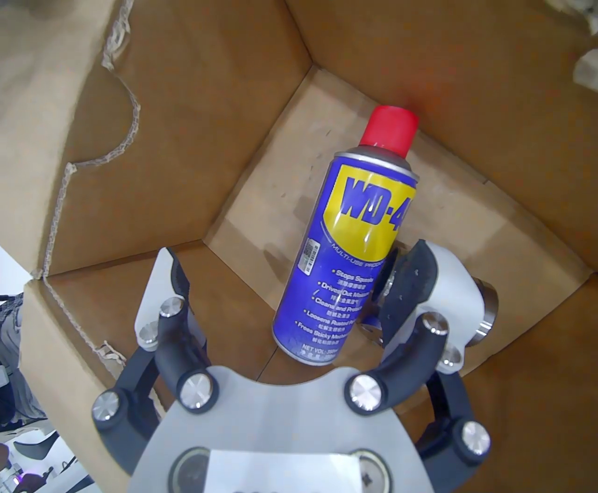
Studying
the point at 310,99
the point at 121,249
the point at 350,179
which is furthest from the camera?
the point at 310,99

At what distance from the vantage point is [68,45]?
3.06 inches

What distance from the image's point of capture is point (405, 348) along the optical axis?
66 mm

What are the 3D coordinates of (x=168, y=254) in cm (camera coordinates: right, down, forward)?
(-5.8, 0.7, 10.6)

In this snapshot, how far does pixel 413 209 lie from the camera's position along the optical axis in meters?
0.185

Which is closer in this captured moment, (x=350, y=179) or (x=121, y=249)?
(x=350, y=179)

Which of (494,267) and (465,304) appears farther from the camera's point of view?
(494,267)

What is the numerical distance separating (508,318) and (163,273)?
0.841 feet

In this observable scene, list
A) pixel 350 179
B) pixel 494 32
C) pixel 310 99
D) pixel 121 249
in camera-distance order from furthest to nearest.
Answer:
pixel 310 99 → pixel 121 249 → pixel 350 179 → pixel 494 32

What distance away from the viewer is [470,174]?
166 millimetres

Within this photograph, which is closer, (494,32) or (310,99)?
(494,32)

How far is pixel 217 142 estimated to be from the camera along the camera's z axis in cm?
17.0

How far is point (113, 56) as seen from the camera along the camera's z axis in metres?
0.087

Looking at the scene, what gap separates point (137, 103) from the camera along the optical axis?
0.356ft

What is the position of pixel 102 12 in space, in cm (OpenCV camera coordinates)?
(-7.2, -8.7, 7.5)

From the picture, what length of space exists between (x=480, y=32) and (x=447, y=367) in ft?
0.379

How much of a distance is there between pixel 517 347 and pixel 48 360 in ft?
1.114

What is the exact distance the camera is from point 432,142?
0.172 meters

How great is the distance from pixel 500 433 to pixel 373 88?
0.868 ft

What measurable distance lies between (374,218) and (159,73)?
0.139 m

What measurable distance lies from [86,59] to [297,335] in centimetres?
18.5

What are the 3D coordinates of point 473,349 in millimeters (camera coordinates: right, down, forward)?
(163, 98, 186)

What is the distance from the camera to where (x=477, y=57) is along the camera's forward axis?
3.11 inches
